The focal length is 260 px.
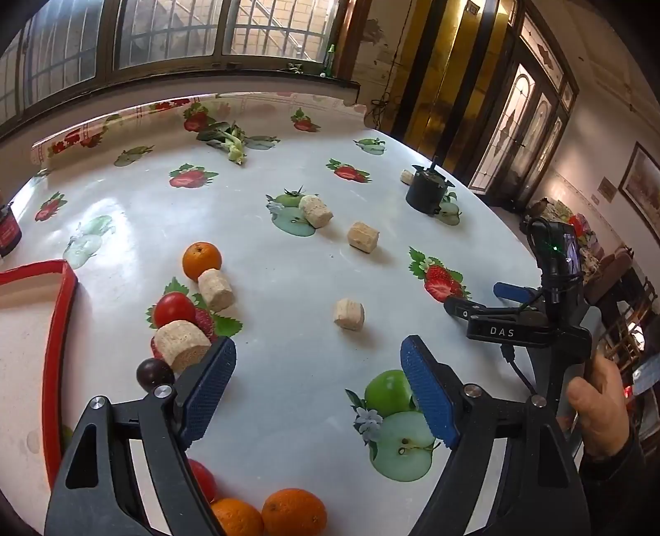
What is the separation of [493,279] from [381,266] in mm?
186

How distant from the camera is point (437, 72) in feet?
3.21

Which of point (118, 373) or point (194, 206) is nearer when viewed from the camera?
point (118, 373)

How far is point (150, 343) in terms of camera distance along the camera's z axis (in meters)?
0.15

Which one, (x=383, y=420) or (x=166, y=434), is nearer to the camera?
(x=166, y=434)

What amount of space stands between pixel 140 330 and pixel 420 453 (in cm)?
23.6

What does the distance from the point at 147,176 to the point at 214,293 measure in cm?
28.4

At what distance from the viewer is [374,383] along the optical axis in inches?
7.09

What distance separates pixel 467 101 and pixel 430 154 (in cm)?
43.5

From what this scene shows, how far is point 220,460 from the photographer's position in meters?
0.11

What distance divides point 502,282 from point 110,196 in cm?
58.6

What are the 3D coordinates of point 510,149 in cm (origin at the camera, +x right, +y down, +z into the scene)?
(223.1, -143.8, 228.8)

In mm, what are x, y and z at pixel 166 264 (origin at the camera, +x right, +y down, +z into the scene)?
(-155, -3, 207)

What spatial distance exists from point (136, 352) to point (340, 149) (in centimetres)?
52.2

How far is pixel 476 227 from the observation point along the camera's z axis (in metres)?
0.38

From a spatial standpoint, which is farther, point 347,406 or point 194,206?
point 194,206

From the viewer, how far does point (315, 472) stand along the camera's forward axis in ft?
0.41

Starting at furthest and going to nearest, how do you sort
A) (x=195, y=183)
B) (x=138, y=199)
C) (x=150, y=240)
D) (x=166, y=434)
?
(x=195, y=183)
(x=138, y=199)
(x=150, y=240)
(x=166, y=434)

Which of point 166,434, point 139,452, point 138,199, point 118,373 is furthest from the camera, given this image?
point 138,199

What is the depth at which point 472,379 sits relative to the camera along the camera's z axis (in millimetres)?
196

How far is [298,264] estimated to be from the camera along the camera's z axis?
0.813 feet

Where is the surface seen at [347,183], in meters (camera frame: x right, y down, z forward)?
(0.029, -0.136, 0.398)

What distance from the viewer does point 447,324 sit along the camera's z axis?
0.783 feet
